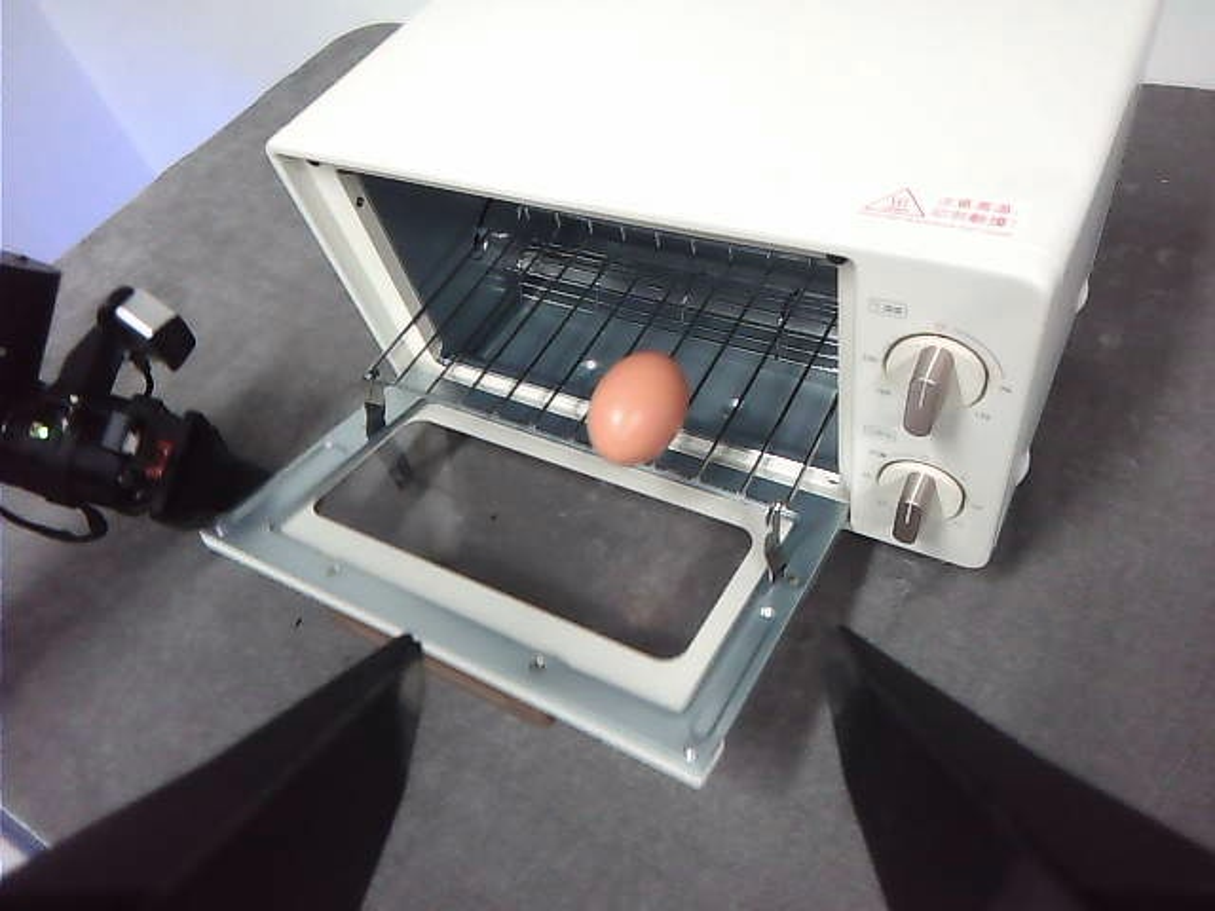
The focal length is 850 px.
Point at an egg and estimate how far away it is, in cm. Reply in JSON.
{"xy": [638, 403], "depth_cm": 37.4}
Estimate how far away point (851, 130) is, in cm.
33.2
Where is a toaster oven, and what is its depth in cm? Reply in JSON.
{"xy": [832, 204], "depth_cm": 30.6}
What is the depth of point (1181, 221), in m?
0.555
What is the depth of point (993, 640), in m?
0.407
